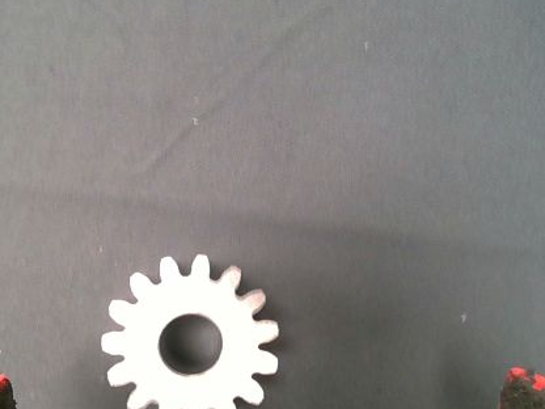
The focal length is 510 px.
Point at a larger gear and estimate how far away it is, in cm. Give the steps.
Pixel: (193, 292)
Edge pixels: (101, 341), (258, 347)
Size in the image = √((258 - 101)² + (347 - 341)²) = 157 px
Actual size ≈ 3.9 cm
Distance from the camera = focal length · actual size / size in the image = 510 · 3.9 / 157 = 12.7 cm
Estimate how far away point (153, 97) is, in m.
0.145
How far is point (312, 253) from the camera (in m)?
0.144
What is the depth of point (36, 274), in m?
0.143
